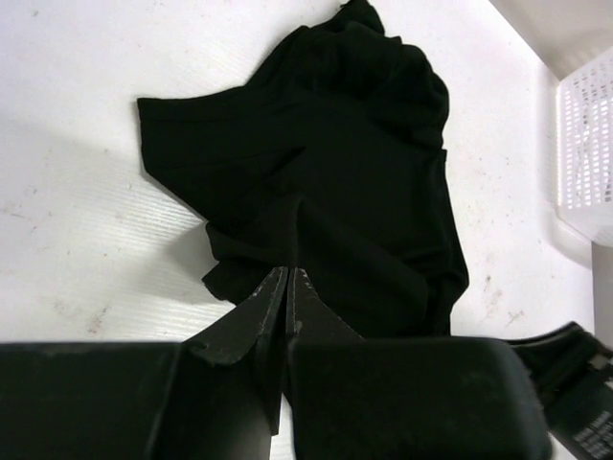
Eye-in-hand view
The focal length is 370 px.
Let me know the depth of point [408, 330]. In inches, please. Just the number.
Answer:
14.0
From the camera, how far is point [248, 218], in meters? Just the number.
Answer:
0.282
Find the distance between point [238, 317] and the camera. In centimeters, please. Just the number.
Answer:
9.2
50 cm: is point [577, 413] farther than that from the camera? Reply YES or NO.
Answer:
NO
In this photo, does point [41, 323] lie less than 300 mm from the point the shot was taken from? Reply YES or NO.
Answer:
YES
